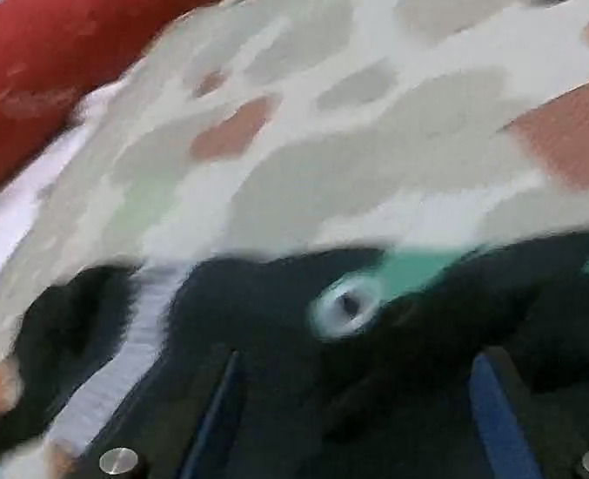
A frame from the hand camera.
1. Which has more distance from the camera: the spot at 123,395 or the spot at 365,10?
The spot at 365,10 is more distant.
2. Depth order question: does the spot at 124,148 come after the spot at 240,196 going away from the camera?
yes
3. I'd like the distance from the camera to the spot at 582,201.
About 22.1 cm from the camera.
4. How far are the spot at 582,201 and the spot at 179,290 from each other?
~21.3 cm
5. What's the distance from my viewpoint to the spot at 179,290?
That's 29.2 cm.
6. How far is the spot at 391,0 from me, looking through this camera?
The depth is 45.4 cm.
